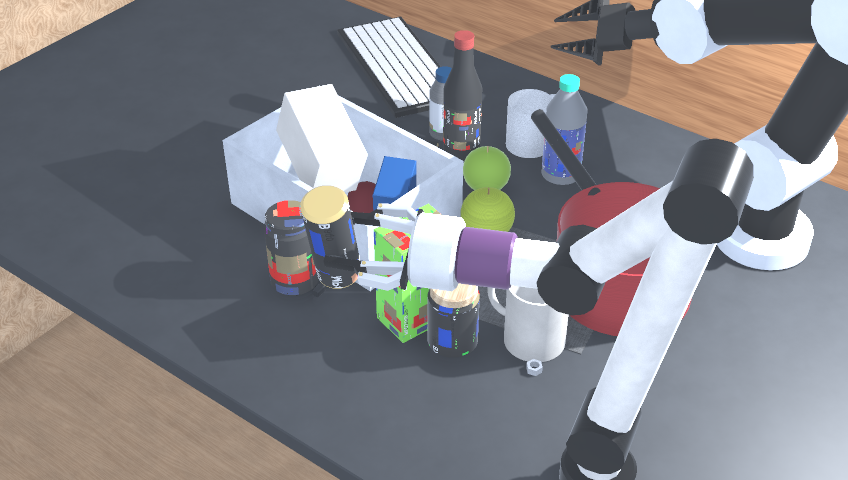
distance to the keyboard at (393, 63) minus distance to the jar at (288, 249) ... 0.5 meters
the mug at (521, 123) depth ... 1.8 meters
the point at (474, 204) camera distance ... 1.7 meters
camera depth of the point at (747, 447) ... 1.4 meters
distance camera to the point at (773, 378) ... 1.5 meters
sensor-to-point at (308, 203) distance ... 1.3 meters
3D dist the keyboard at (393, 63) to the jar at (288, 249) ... 0.6 meters
